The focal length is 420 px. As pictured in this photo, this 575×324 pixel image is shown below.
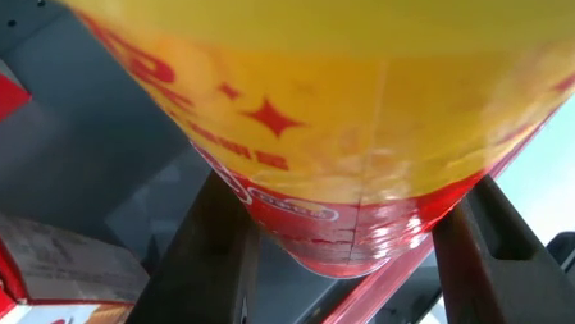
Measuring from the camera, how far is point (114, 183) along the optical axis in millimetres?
266

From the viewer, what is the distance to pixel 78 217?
0.26 m

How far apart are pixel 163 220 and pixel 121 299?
92 mm

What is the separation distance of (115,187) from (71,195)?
0.03 meters

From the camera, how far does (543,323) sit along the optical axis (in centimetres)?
6.6

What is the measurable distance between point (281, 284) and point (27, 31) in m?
0.24

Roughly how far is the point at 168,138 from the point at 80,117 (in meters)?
0.06

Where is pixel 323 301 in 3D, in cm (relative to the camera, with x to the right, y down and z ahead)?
(2.0, 7.6, 23.2)

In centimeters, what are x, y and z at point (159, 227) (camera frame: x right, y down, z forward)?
(-7.5, 3.8, 25.2)

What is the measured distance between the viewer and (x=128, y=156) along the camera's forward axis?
0.890 feet

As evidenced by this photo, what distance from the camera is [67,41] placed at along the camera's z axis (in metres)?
0.30

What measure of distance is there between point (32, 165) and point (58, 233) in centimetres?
13.7

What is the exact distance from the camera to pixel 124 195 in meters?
0.26

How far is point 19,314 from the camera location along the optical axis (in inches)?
4.42

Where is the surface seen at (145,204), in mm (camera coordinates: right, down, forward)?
(-85, 25, 258)

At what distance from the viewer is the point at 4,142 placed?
28.1 centimetres

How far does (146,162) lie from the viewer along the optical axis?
0.27 metres

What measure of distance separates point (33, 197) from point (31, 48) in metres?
0.11
